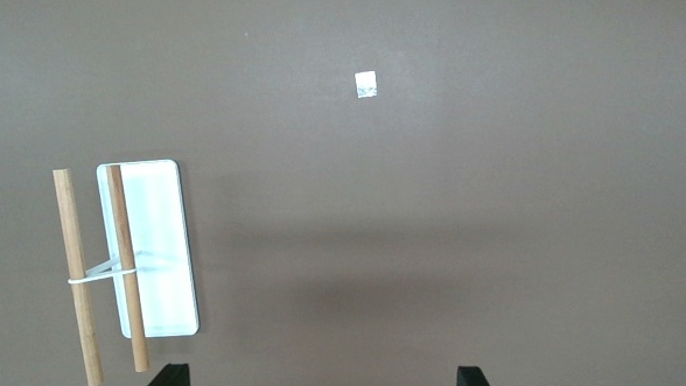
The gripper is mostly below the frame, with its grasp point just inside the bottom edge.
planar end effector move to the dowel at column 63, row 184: 29.0 centimeters left and 5.6 centimeters up
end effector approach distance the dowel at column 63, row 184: 30.5 centimeters
